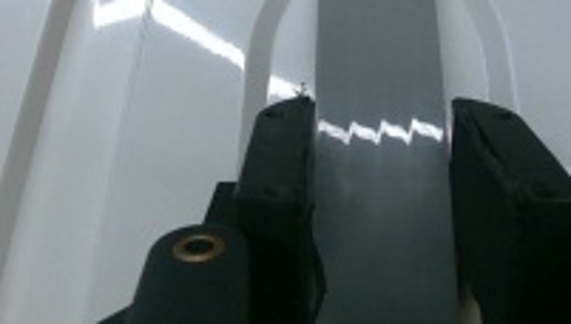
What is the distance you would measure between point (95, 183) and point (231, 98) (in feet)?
0.15

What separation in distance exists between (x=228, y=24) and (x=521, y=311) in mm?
147

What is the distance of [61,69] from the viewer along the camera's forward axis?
0.20 metres

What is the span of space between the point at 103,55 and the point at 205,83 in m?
0.04

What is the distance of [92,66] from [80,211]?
0.159 ft

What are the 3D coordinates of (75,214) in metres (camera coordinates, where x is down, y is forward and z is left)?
(0.015, 0.182, 0.059)

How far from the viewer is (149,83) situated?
19.7 centimetres

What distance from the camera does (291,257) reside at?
0.08 metres

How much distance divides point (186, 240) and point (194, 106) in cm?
12.1

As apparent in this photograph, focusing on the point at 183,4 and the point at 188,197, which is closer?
the point at 188,197

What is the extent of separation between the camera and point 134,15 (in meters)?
0.21

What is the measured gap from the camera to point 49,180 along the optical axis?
18.6 cm

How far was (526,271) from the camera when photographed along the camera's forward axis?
7.8cm

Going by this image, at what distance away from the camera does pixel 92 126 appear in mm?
193

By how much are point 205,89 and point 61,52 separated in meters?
0.05

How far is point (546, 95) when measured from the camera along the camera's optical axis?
7.15 inches

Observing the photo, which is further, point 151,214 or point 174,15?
point 174,15

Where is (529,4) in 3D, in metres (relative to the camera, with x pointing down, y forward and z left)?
(-0.052, 0.195, -0.081)

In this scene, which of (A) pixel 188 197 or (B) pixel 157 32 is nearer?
(A) pixel 188 197

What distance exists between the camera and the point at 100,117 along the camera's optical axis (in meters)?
0.19

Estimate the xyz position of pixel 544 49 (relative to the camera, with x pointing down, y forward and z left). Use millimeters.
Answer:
(-35, 188, -82)
